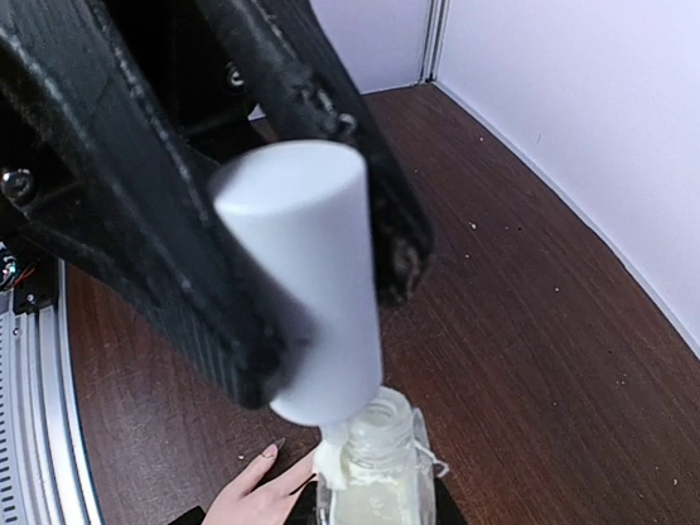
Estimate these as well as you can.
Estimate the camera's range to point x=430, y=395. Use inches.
Somewhere near 16.0 in.
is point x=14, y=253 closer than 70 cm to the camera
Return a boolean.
true
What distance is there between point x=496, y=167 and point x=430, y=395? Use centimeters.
I get 39.5 cm.
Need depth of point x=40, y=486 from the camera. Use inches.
Its depth is about 12.2 in.
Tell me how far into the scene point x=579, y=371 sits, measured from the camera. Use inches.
It's about 16.6 in away.
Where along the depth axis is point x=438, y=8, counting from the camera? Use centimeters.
Roughly 71.5 cm from the viewpoint.
